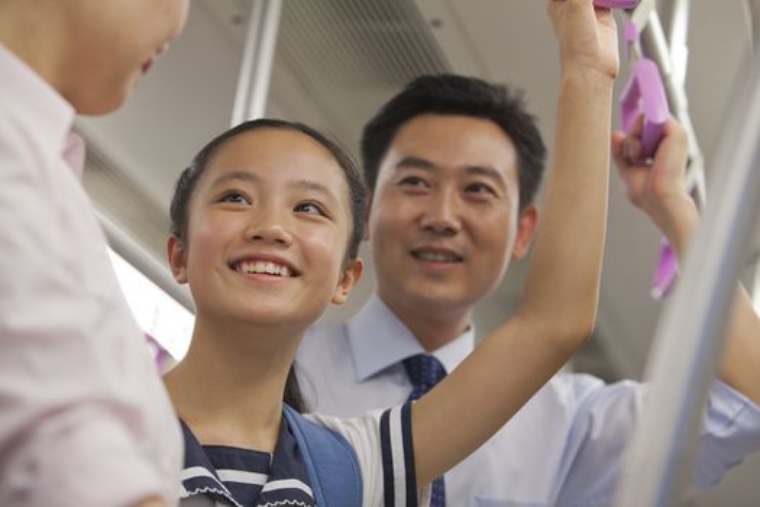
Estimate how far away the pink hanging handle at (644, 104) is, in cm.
174.4
